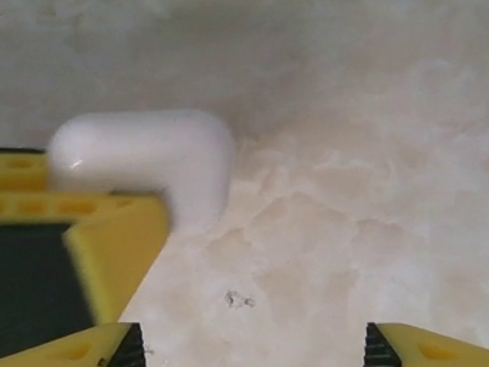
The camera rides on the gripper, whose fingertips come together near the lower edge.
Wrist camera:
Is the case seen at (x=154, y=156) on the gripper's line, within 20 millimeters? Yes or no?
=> no
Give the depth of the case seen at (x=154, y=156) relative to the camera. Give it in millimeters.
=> From the lens, the case seen at (x=154, y=156) is about 171 millimeters away.
